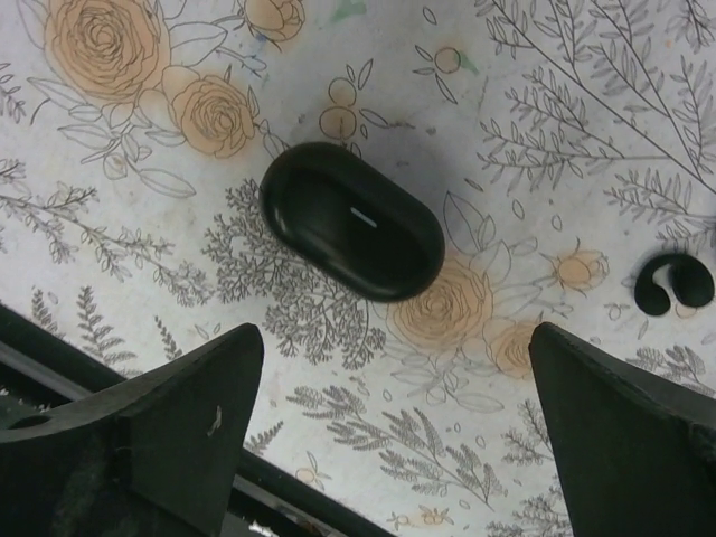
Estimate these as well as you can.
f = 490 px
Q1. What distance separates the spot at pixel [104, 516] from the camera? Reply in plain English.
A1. Looks like 7 cm.

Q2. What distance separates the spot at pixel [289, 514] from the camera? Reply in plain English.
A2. Looks like 23 cm.

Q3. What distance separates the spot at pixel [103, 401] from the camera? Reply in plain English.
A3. Looks like 9 cm.

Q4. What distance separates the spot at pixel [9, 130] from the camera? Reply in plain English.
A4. Looks like 18 cm.

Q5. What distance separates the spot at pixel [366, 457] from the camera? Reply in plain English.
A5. Looks like 22 cm.

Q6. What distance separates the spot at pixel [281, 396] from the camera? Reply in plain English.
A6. Looks like 21 cm.

